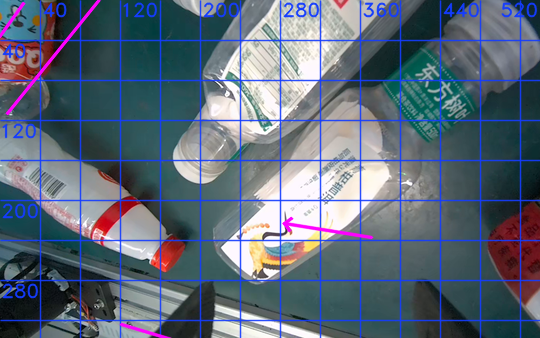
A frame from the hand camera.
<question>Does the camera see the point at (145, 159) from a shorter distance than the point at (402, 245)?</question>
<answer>no</answer>
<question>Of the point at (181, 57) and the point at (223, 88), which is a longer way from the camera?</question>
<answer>the point at (181, 57)</answer>
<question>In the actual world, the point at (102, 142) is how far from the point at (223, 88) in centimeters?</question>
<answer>21.1 cm</answer>
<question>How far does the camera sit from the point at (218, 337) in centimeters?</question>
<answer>34.2 cm</answer>
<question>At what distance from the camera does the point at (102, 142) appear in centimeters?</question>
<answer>30.8 cm</answer>
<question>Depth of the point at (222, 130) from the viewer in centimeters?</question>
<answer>18.0 cm</answer>
